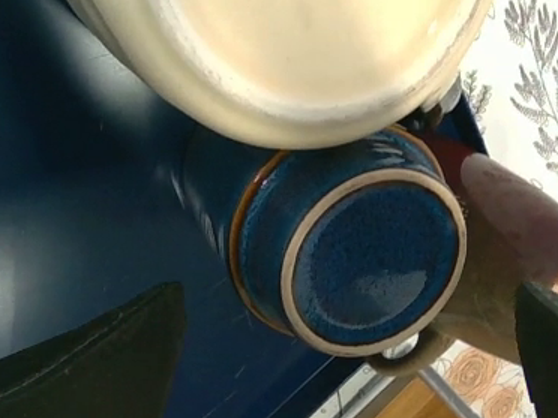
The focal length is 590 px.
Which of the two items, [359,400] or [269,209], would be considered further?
[359,400]

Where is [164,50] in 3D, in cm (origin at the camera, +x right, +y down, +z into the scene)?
(-1.8, -2.6, 9.9)

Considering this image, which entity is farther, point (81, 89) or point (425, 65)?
point (81, 89)

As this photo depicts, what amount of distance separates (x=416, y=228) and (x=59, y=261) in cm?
11.6

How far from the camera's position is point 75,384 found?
96mm

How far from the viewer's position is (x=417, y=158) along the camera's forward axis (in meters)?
0.15

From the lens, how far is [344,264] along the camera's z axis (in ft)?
0.45

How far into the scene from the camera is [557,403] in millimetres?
109

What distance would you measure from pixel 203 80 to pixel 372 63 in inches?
1.29

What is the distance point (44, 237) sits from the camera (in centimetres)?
19.0

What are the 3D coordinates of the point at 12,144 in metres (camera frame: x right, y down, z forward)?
(-0.075, -0.018, 0.177)

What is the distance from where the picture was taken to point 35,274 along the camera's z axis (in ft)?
0.63

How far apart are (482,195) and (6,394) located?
15.0 centimetres

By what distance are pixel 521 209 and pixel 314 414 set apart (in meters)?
0.14

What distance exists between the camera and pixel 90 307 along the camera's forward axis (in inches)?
8.02

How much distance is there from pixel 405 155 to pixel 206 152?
62 mm

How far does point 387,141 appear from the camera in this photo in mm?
141

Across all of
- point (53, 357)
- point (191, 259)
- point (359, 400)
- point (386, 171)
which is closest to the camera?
point (53, 357)

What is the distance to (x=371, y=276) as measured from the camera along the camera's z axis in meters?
0.14

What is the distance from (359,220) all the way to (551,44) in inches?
6.37

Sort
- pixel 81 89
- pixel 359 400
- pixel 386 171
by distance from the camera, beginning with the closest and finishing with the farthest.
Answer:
pixel 386 171, pixel 81 89, pixel 359 400

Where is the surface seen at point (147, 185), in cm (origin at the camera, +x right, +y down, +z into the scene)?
(-4.1, -0.8, 19.6)
